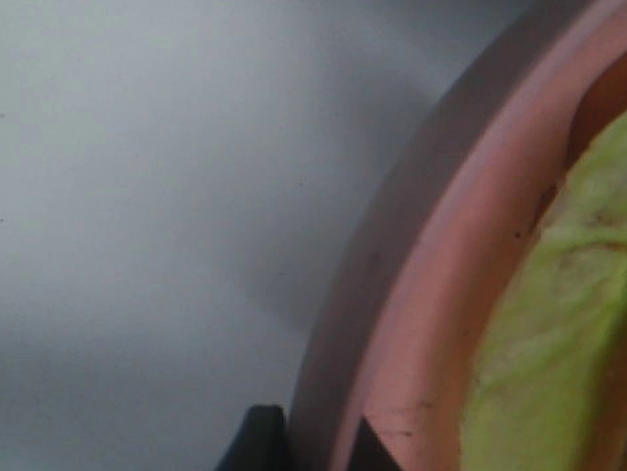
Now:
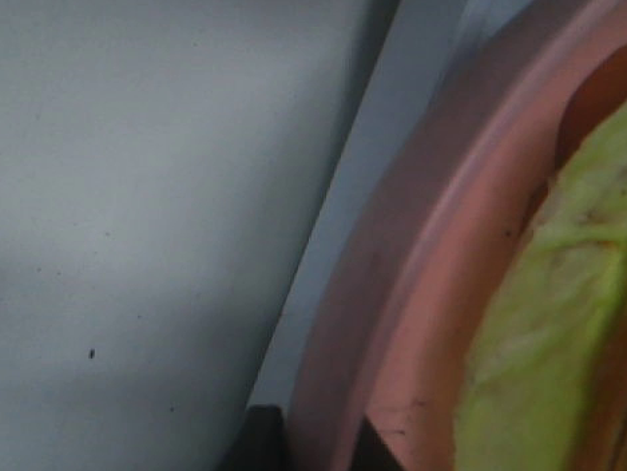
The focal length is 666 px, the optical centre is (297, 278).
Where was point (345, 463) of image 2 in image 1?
on the gripper
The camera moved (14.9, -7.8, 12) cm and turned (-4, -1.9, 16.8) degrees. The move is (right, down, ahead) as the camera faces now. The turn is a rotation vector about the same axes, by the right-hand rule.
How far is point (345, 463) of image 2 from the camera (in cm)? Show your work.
Same point in image 1: it moves with the camera, so can't triangulate
Estimated depth ≈ 9.3 cm
